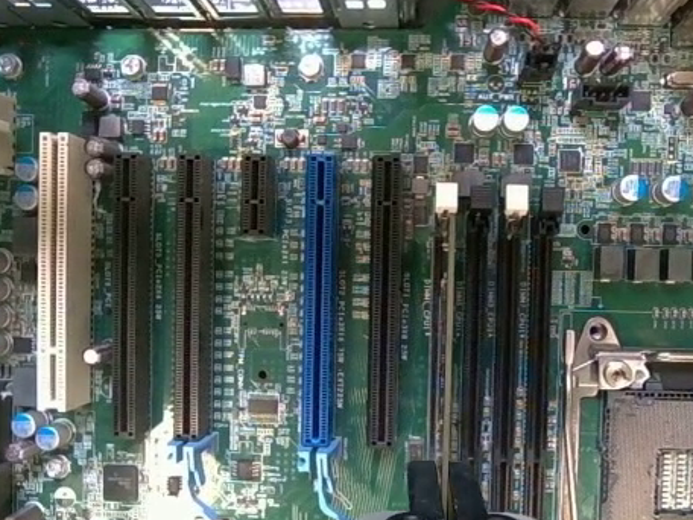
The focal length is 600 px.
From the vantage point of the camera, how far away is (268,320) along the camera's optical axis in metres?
0.197

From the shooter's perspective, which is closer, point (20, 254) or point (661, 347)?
point (661, 347)

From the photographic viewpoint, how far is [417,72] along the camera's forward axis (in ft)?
0.635

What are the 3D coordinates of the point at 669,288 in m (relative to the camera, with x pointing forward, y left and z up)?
(0.180, -0.102, -0.009)

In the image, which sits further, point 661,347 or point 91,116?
point 91,116

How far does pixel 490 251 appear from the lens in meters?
0.186

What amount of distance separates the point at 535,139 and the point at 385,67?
0.053 metres

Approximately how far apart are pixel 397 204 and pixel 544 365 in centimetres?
6.8

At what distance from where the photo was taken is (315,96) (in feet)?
0.649

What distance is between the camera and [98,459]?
0.202 metres

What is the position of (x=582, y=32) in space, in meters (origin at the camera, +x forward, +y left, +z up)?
(0.187, -0.074, 0.072)

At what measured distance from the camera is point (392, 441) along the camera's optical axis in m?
0.184

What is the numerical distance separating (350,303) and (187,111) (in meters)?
0.082

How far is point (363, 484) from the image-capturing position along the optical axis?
0.191m

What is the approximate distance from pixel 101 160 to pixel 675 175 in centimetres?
17.8

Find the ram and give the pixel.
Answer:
(447, 382)

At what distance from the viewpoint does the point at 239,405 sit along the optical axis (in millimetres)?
197
